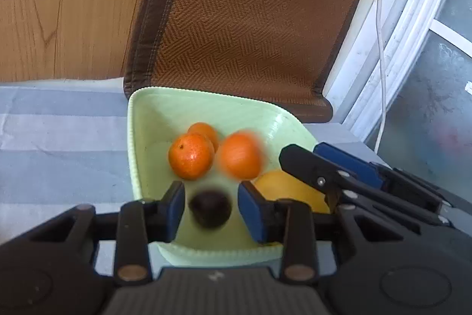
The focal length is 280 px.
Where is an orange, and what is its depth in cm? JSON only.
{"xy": [190, 153], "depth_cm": 21.7}
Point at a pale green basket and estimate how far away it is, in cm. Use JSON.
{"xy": [161, 113], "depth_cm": 26.0}
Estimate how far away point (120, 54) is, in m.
0.33
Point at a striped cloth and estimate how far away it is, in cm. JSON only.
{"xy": [24, 153], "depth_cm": 20.0}
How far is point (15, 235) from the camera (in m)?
0.14
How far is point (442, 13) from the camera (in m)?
0.36
